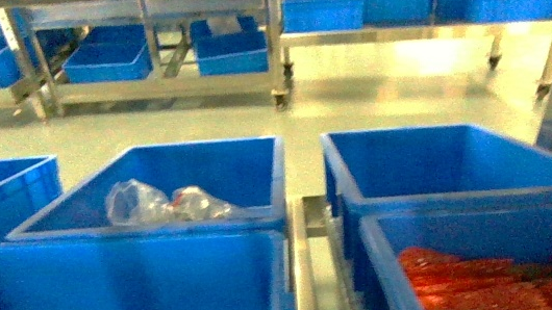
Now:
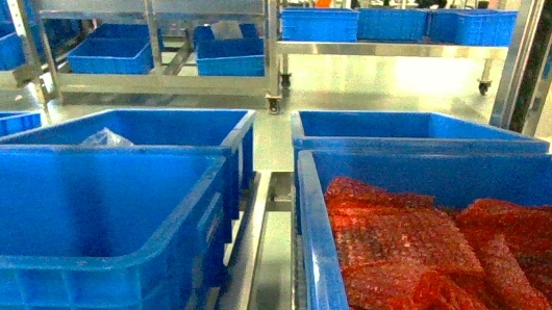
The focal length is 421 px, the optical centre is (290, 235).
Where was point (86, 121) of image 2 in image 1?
[109, 169]
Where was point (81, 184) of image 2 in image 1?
[127, 271]
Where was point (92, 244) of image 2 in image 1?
out of view
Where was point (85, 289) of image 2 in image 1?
out of view
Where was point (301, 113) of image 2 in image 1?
[331, 137]
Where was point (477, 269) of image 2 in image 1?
out of view
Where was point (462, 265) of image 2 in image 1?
out of view
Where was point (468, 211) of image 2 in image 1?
out of view
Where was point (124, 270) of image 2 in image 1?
out of view
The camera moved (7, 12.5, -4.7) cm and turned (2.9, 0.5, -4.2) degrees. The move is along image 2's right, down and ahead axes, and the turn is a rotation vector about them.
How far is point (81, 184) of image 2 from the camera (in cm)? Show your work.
Match in image 1: (127, 271)
Lens distortion: small
Corrected for the turn = (127, 271) rotated by (-2.9, -0.5, 4.2) degrees = (119, 280)
Shift in y = 280 - 184 = 96 px
Pixels from centre = 280 - 235 = 45 px
Depth = (focal length * move down - pixels from centre * move ahead) / shift = (421 * 12.5 - 45 * (-4.7)) / 96 = (5262.5 - (-211.5)) / 96 = 5474 / 96 = 57.0 cm
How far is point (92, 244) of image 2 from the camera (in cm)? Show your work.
Match in image 1: out of view, so can't triangulate
Depth ≈ 59.5 cm
